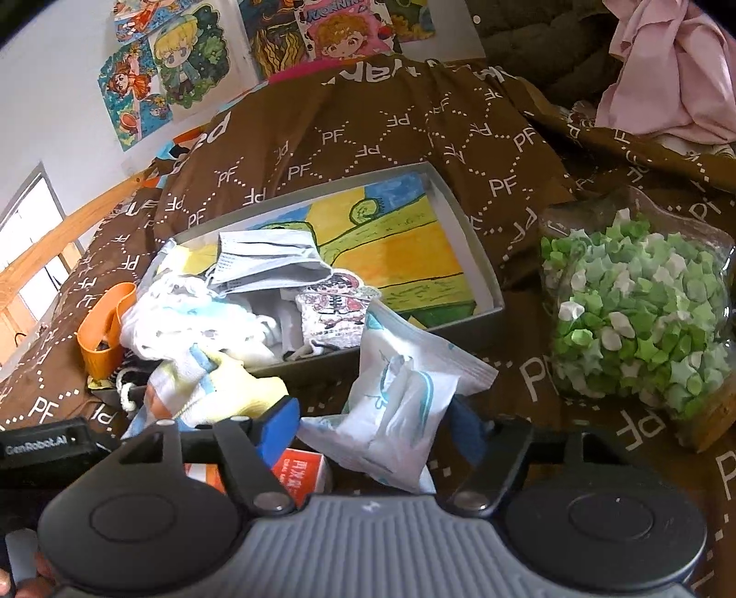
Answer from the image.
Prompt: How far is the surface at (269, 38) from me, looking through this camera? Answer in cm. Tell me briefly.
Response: The range from the camera to the surface at (269, 38) is 71.6 cm.

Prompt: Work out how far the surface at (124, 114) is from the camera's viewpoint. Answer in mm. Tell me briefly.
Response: The depth of the surface at (124, 114) is 795 mm.

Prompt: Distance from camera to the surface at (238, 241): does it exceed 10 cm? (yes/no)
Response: Yes.

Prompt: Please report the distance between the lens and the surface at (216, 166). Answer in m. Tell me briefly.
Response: The range from the camera to the surface at (216, 166) is 0.470 m.

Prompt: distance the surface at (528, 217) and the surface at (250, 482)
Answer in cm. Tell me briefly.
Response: Measured in 3D, the distance from the surface at (528, 217) to the surface at (250, 482) is 27.7 cm.

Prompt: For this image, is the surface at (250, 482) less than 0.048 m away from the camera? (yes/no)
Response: No.

